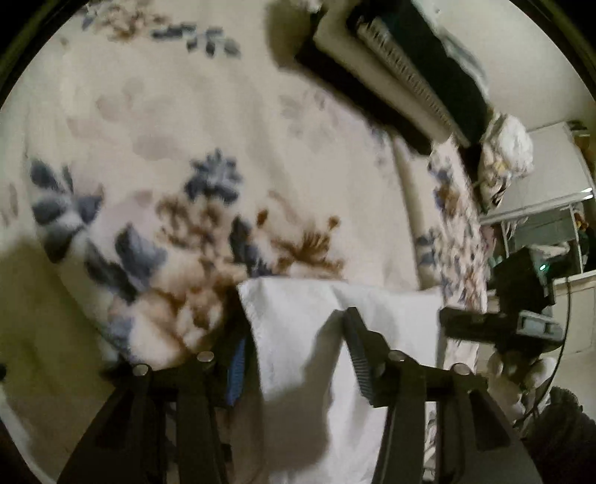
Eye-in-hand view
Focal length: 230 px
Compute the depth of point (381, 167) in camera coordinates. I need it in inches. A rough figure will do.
Maybe 8 in.
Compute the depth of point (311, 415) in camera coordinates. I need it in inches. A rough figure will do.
Maybe 4 in.
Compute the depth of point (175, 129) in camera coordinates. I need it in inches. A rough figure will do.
Maybe 4 in.
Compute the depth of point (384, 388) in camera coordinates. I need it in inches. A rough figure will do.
Maybe 3 in.
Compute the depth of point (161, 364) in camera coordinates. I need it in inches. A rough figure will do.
Maybe 3 in.
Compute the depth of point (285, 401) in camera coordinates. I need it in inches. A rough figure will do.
Maybe 4 in.
